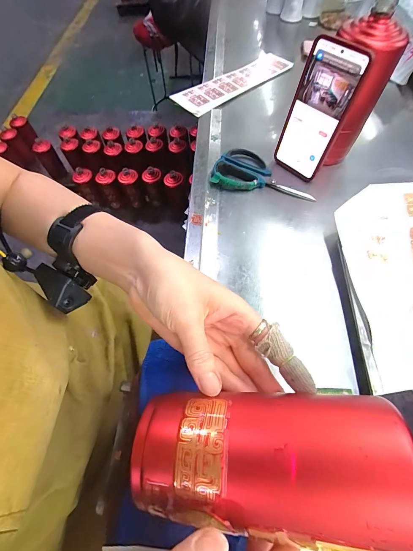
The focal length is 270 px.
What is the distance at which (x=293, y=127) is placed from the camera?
0.422 m

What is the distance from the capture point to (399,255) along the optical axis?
36.1 cm

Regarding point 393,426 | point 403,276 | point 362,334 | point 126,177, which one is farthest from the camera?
point 126,177

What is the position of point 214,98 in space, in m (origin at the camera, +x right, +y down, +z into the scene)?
(0.017, -0.363, 0.563)

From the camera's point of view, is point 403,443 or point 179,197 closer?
point 403,443

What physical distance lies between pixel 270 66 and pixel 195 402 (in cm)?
73.7

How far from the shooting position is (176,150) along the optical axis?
116.2 centimetres

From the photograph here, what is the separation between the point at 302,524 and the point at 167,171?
1084 mm

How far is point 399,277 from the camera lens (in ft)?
1.147

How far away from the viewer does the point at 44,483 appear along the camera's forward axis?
0.262m

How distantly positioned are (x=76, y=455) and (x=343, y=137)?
0.540m

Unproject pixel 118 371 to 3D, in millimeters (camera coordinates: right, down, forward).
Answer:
(-122, 133, 383)

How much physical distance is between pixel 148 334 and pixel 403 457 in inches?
12.92

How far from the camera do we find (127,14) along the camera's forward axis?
2.117m

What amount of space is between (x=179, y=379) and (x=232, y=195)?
0.294 metres

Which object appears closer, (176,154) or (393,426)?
(393,426)

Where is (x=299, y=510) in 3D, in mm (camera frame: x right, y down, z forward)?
(51, 129, 151)

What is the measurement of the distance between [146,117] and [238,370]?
5.459ft

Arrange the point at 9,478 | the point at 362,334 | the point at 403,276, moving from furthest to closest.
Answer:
the point at 403,276 → the point at 362,334 → the point at 9,478

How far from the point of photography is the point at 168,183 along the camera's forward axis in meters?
1.056

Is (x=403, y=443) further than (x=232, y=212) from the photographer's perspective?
No

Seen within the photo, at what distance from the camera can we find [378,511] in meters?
0.145

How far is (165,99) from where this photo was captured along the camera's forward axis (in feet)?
5.695
